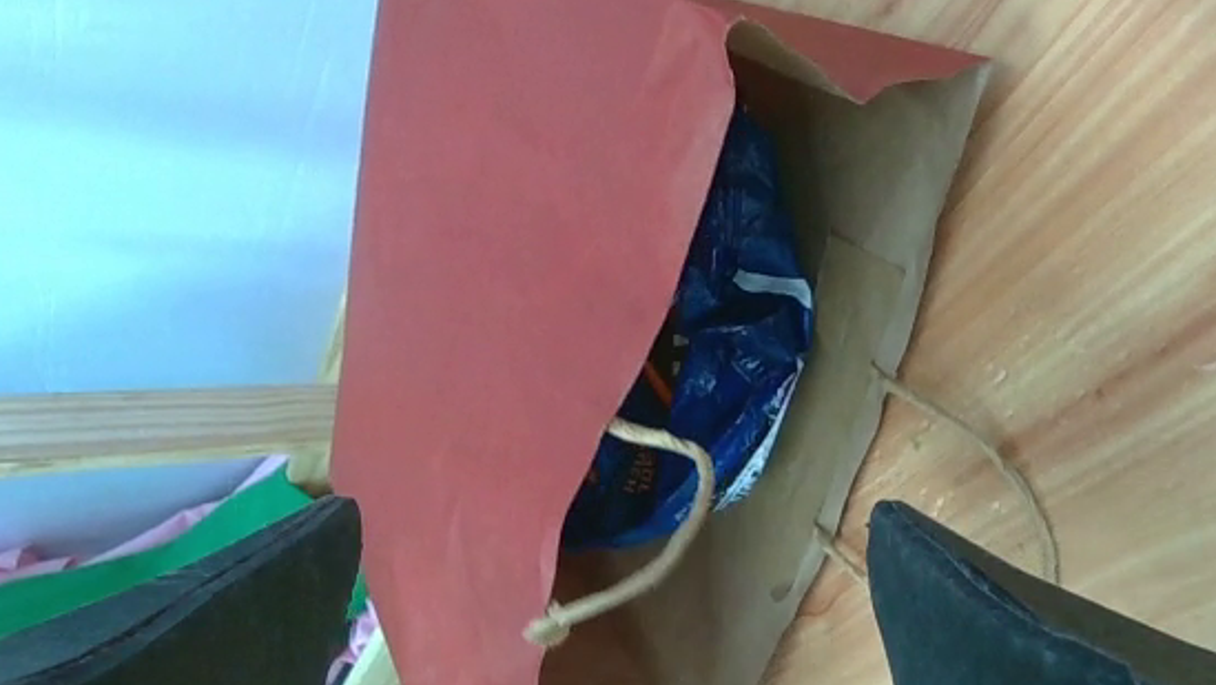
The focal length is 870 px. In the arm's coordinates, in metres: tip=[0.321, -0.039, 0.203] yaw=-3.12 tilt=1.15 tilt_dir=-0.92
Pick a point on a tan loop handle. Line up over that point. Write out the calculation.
Tan loop handle: pixel (552, 626)
Spot straight below the gripper: (1116, 459)
Offset right in the picture ≈ -0.123 m
Offset up in the picture ≈ -0.058 m
Picture right, in the arm's axes = (cos(yaw), sin(yaw)) = (cos(-3.12), sin(-3.12)) = (-1.000, -0.022)
Picture up, in the arm's axes = (-sin(yaw), cos(yaw)) = (0.022, -1.000)
Move = offset right × picture right + offset up × picture up = -0.123 × (-1.000, -0.022) + (-0.058) × (0.022, -1.000) = (0.122, 0.061) m
New position = tip + move = (0.321, -0.039) + (0.122, 0.061) = (0.443, 0.022) m
Distance to move = √(0.122² + 0.061²) = 0.136 m
Already lined up (within 0.02 m)? 0.136 ≥ 0.02, so no
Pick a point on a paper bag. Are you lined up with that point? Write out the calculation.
Paper bag: pixel (552, 91)
Spot straight below the gripper: (1116, 459)
Offset right in the picture ≈ -0.128 m
Offset up in the picture ≈ 0.120 m
Picture right, in the arm's axes = (cos(yaw), sin(yaw)) = (cos(-3.12), sin(-3.12)) = (-1.000, -0.022)
Picture up, in the arm's axes = (-sin(yaw), cos(yaw)) = (0.022, -1.000)
Move = offset right × picture right + offset up × picture up = -0.128 × (-1.000, -0.022) + 0.120 × (0.022, -1.000) = (0.131, -0.117) m
New position = tip + move = (0.321, -0.039) + (0.131, -0.117) = (0.452, -0.156) m
Distance to move = √(0.131² + (-0.117)²) = 0.176 m
Lined up (within 0.02 m)? 0.176 ≥ 0.02, so no
